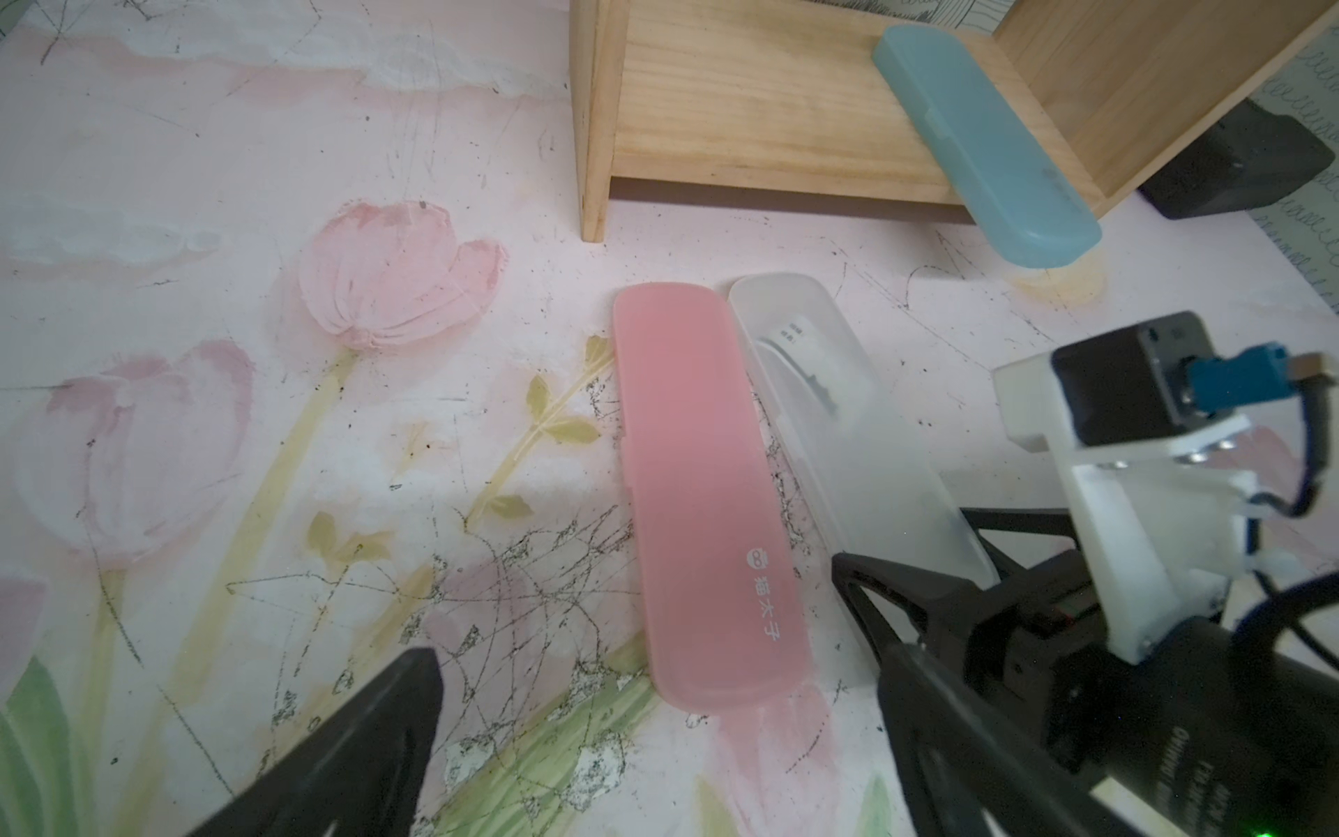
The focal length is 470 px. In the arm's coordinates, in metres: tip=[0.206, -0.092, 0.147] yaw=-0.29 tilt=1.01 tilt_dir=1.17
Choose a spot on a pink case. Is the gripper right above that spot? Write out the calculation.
Pink case: at (727, 640)
Where the gripper would land: (607, 688)
Gap right in the picture: about 0.052 m
Gap up in the picture: about 0.018 m
Picture right, in the arm's axes = (cos(yaw), sin(yaw)) = (cos(-0.29), sin(-0.29)) = (0.958, -0.286)
Picture up, in the arm's axes = (-sin(yaw), cos(yaw)) = (0.286, 0.958)
Move = gap right * picture right + gap up * picture up = 0.052 * (0.958, -0.286) + 0.018 * (0.286, 0.958) = (0.055, 0.002) m
New position = tip + move = (0.206, -0.092) + (0.055, 0.002) = (0.261, -0.090) m
Length of the move = sqrt(0.055^2 + 0.002^2) = 0.055 m
Lined up (within 0.02 m)? 0.055 >= 0.02, so no
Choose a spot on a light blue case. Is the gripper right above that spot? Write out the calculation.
Light blue case: at (1025, 204)
Where the gripper would land: (607, 688)
Gap right in the picture: about 0.240 m
Gap up in the picture: about 0.246 m
Picture right, in the arm's axes = (cos(yaw), sin(yaw)) = (cos(-0.29), sin(-0.29)) = (0.958, -0.286)
Picture up, in the arm's axes = (-sin(yaw), cos(yaw)) = (0.286, 0.958)
Move = gap right * picture right + gap up * picture up = 0.240 * (0.958, -0.286) + 0.246 * (0.286, 0.958) = (0.300, 0.167) m
New position = tip + move = (0.206, -0.092) + (0.300, 0.167) = (0.506, 0.075) m
Length of the move = sqrt(0.300^2 + 0.167^2) = 0.343 m
Lined up (within 0.02 m)? 0.343 >= 0.02, so no
